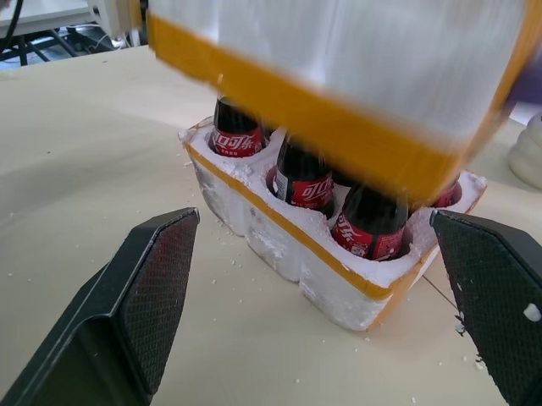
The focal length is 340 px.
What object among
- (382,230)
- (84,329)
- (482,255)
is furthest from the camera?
(382,230)

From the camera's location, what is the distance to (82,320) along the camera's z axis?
0.06 metres

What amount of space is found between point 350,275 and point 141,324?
190mm

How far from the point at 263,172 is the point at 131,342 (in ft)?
0.84

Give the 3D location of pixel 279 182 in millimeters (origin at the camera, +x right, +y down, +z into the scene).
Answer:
(10, -18, 285)

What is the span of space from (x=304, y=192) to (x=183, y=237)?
0.19m

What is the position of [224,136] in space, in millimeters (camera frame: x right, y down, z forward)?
(-41, -64, 323)

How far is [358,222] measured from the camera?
235mm

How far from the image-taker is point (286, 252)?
296mm

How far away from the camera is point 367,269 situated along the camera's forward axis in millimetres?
228

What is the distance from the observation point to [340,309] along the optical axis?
271mm

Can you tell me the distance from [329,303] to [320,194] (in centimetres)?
9.1

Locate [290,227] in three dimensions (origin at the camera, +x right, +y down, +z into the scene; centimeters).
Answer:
(1.8, 1.9, 26.8)

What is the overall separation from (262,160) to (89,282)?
0.27 m

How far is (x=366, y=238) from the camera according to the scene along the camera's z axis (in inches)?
9.35

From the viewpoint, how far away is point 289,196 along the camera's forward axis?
0.924 feet

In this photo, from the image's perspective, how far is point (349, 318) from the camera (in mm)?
273

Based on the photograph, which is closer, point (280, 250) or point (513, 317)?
point (513, 317)

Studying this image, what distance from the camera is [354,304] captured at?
9.91 inches

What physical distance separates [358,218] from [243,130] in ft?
0.47

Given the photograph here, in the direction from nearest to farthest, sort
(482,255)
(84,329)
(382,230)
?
1. (84,329)
2. (482,255)
3. (382,230)

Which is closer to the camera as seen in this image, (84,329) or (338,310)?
(84,329)

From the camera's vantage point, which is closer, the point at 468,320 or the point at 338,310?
the point at 468,320
